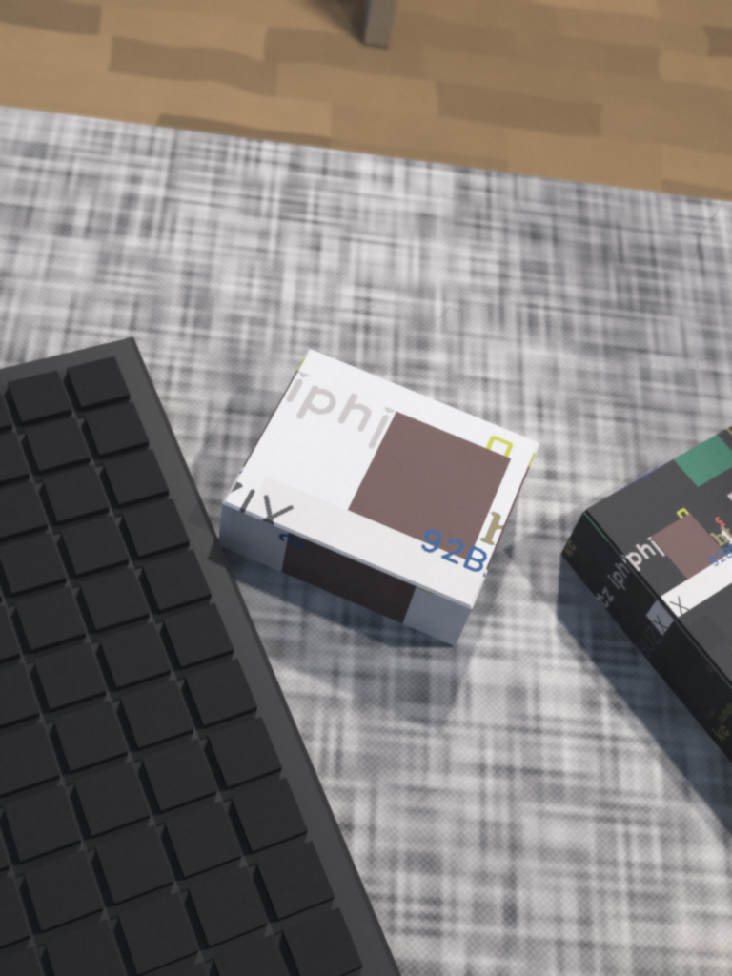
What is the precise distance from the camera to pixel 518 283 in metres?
0.51

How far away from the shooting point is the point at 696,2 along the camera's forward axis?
5.847 feet

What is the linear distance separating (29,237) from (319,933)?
267 millimetres

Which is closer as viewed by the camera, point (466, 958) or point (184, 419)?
point (466, 958)

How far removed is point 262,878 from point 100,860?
0.140 feet

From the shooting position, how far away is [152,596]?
0.40 metres

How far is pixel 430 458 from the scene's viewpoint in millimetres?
425

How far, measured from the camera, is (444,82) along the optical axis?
163.1 cm

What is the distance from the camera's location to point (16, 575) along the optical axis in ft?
1.30

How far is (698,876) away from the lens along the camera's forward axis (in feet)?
1.29

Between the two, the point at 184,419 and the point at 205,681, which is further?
the point at 184,419

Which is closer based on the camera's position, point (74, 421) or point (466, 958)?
point (466, 958)

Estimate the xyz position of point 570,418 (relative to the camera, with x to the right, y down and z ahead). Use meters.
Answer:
(0.072, -0.024, 0.475)

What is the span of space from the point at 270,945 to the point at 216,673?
77 millimetres

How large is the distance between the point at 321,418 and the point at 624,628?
0.12 metres

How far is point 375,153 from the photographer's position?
155.1cm

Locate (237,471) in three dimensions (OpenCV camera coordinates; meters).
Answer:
(-0.042, -0.005, 0.445)

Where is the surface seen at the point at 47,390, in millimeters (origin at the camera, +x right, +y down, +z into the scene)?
(-101, -31, 431)

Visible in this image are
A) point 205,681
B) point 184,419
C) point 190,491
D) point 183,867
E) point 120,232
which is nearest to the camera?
point 183,867

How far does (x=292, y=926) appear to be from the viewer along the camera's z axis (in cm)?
35.3

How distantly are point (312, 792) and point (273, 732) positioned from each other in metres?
0.02

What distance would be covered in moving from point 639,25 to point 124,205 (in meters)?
1.40

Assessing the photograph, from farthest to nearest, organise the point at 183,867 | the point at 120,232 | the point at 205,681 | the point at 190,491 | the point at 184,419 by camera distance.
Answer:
the point at 120,232 → the point at 184,419 → the point at 190,491 → the point at 205,681 → the point at 183,867
